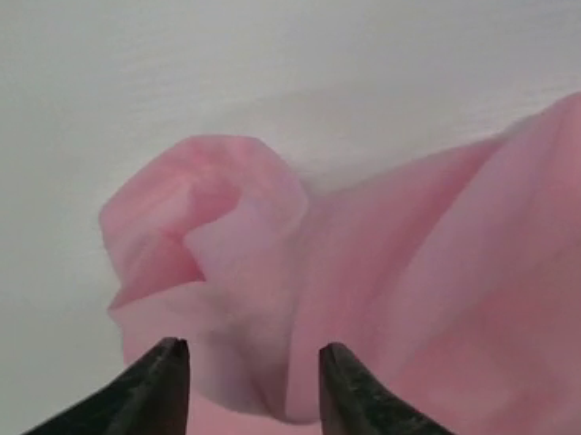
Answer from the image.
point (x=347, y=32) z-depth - 0.316 metres
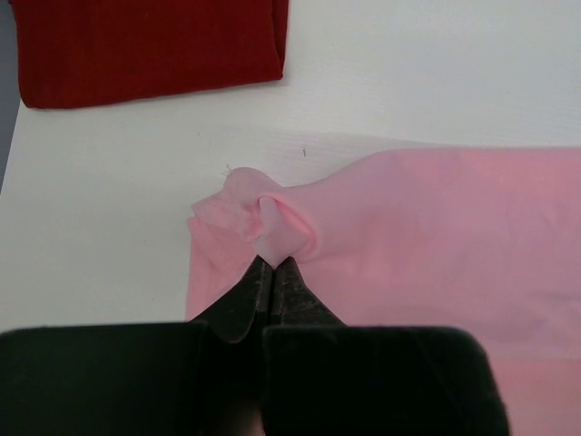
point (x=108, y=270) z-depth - 0.310 metres
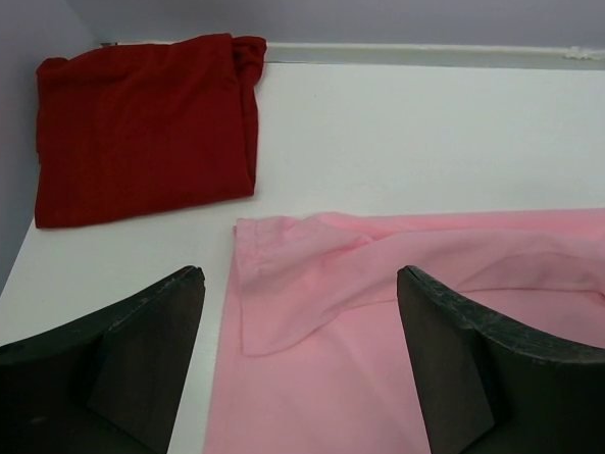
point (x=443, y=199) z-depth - 0.393 metres
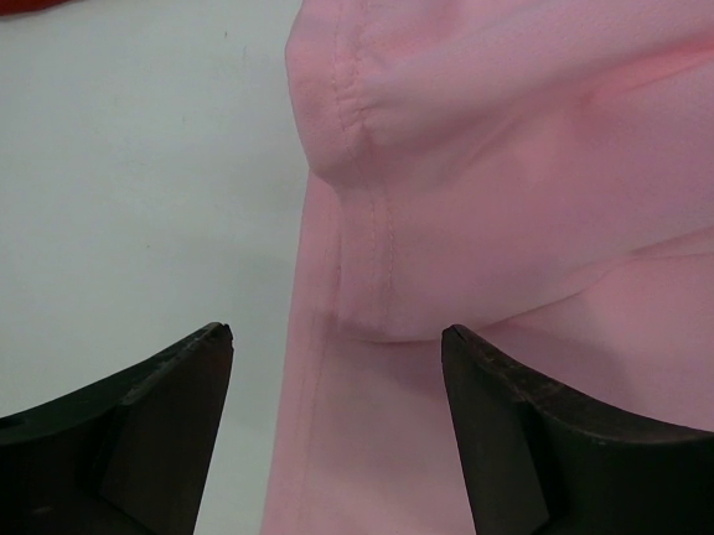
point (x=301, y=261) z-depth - 0.192 metres
